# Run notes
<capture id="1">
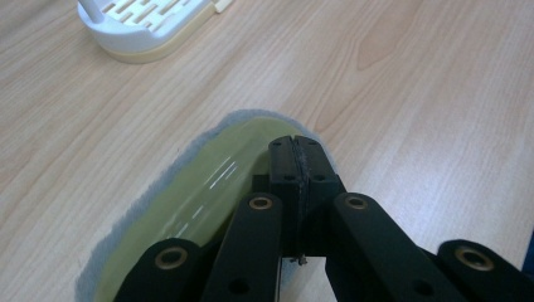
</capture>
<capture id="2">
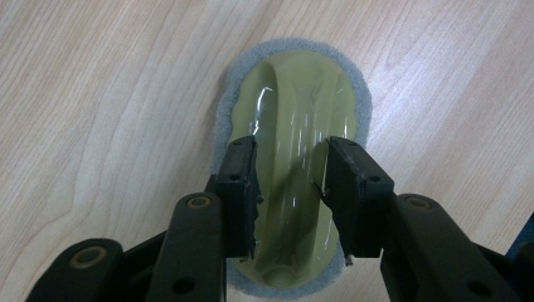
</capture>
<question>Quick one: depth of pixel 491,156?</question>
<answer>16.5 cm</answer>
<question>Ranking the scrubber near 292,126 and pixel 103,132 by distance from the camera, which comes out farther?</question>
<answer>pixel 103,132</answer>
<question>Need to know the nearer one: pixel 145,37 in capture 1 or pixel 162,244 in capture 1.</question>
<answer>pixel 162,244 in capture 1</answer>
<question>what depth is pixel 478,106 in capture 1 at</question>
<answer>17.5 cm</answer>
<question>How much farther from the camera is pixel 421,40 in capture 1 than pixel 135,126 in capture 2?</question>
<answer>3.7 cm</answer>
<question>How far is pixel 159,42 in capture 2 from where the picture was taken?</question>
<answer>15.9 cm</answer>
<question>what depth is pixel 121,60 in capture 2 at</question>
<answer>15.9 cm</answer>
